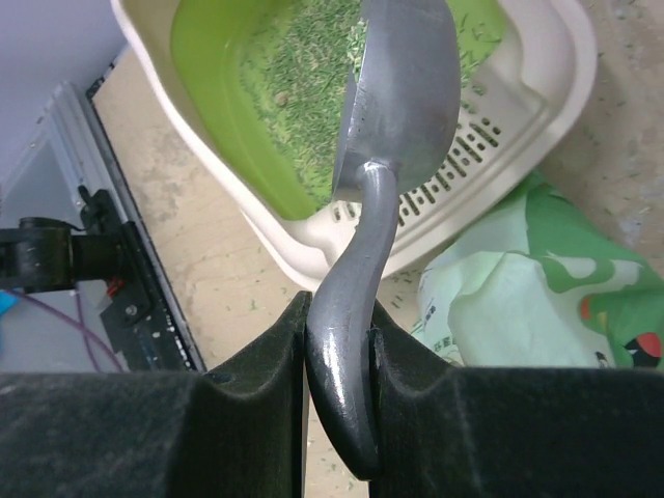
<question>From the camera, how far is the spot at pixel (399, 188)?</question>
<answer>14.7 centimeters.</answer>
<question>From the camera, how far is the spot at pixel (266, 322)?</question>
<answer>46.9 centimeters.</answer>
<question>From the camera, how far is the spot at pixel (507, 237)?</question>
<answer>25.2 centimeters.</answer>
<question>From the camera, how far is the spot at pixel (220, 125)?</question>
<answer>43.9 centimeters.</answer>
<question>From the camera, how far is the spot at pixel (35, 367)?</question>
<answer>69.7 centimeters.</answer>
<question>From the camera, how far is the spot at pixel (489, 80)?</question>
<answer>26.6 centimeters.</answer>
